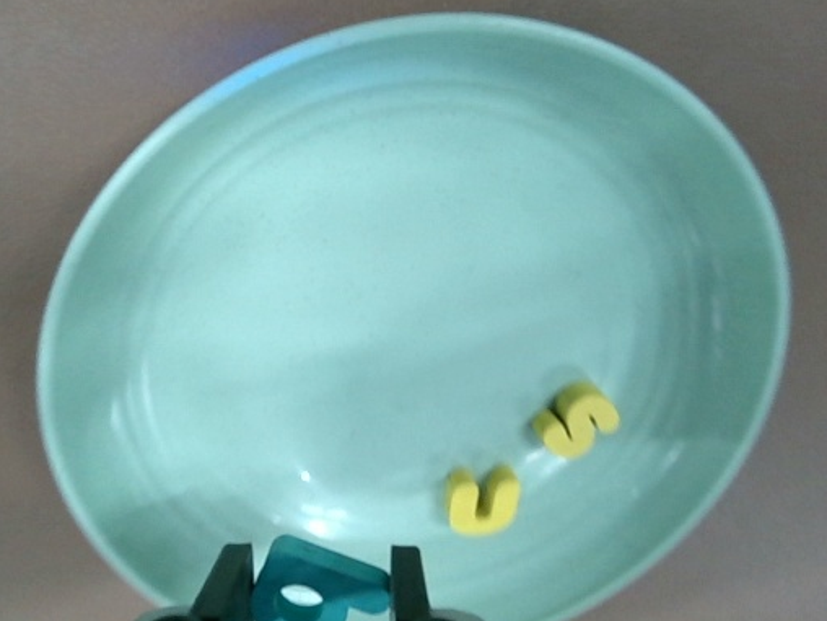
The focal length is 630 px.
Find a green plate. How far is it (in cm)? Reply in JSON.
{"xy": [378, 271], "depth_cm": 17.2}
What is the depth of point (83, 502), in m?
0.170
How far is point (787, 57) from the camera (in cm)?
16.0
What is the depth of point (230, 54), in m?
0.144
